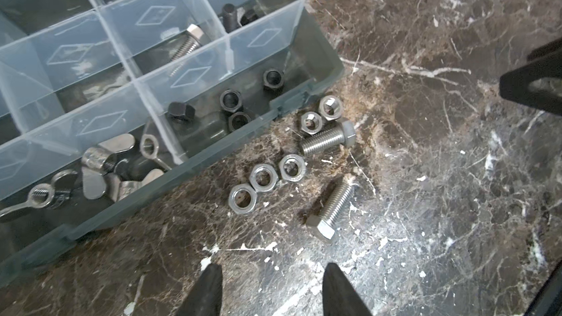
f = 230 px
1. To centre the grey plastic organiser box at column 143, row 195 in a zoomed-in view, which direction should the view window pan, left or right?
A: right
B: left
B
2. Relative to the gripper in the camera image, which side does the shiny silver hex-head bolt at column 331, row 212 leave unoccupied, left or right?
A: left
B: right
A
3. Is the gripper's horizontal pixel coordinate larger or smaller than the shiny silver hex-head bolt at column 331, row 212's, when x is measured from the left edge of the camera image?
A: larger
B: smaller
B
